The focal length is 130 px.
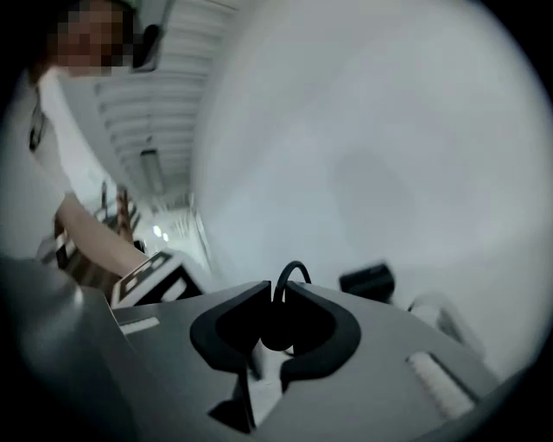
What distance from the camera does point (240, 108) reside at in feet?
2.002

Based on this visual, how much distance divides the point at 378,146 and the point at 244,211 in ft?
2.480

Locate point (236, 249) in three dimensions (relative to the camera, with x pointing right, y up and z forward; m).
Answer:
(-0.376, -0.270, 1.138)

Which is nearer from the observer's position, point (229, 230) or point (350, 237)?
point (350, 237)

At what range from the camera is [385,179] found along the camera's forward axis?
25.4 cm

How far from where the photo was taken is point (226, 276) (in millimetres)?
1814

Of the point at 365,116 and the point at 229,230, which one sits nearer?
the point at 365,116

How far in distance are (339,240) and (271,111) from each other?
0.566 metres

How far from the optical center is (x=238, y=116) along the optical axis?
0.642 metres

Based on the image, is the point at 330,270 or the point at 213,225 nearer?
the point at 330,270

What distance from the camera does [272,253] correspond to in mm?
688

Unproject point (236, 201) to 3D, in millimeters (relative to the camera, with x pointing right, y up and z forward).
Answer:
(-297, 127, 904)

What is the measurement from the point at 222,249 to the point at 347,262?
1539 mm

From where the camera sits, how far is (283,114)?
41.8 centimetres

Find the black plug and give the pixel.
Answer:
(275, 327)

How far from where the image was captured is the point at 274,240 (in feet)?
2.128

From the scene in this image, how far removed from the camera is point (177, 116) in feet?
4.015

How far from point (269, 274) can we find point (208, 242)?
2.024 m
